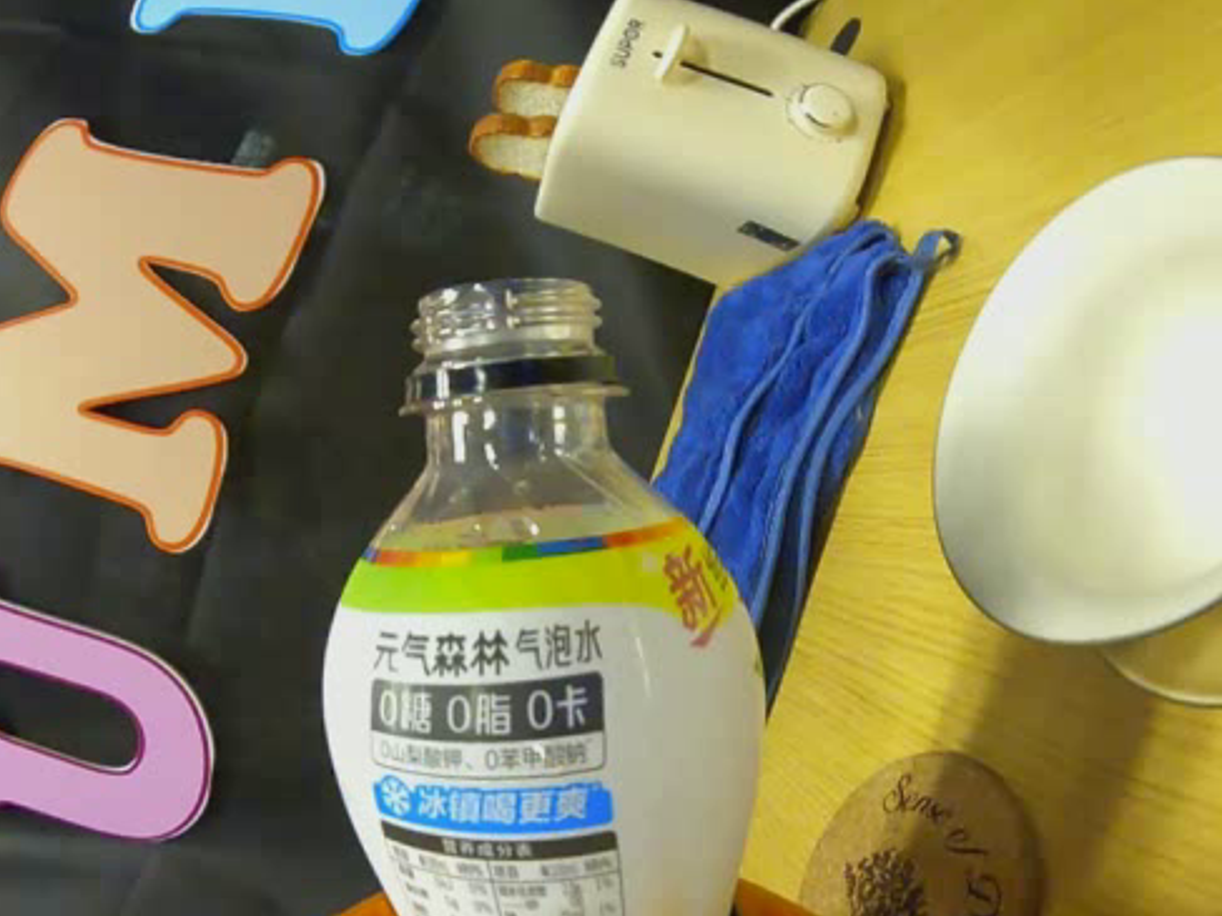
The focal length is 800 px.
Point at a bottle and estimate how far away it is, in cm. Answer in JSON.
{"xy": [543, 646], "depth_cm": 8.2}
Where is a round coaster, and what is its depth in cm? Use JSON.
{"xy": [922, 854], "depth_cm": 17.5}
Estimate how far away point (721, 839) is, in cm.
9.1
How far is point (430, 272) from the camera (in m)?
0.621
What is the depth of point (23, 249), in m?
0.546
